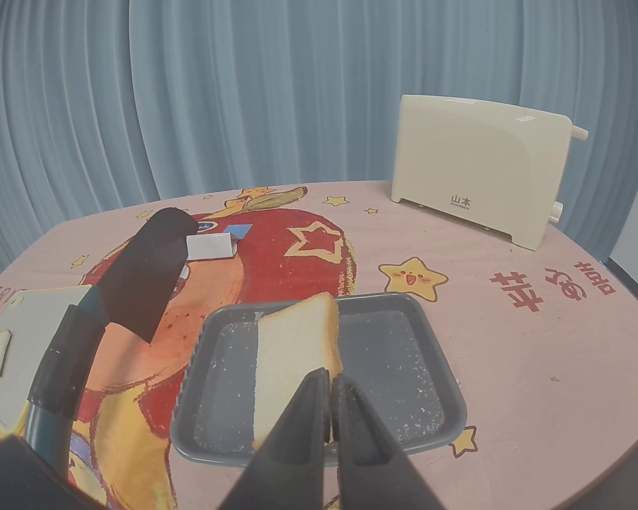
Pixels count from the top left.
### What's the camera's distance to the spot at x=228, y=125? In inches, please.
The camera is 31.5 in from the spot at x=228, y=125.

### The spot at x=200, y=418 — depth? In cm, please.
10.6 cm from the camera.

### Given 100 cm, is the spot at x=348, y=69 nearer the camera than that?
yes

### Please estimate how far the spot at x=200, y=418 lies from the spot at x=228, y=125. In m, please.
Estimated: 0.955 m.

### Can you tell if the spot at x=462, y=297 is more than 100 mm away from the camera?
yes

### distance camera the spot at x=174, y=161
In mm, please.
That's 858 mm.

